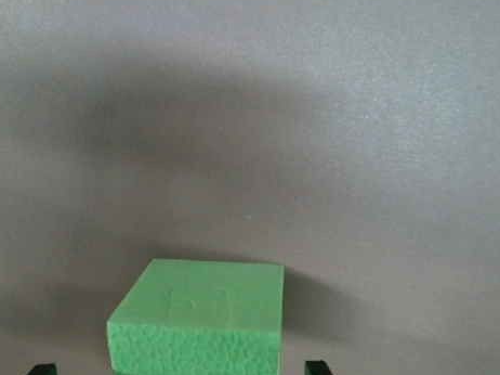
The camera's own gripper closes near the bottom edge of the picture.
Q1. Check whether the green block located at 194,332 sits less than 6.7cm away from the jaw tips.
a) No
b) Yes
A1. b) Yes

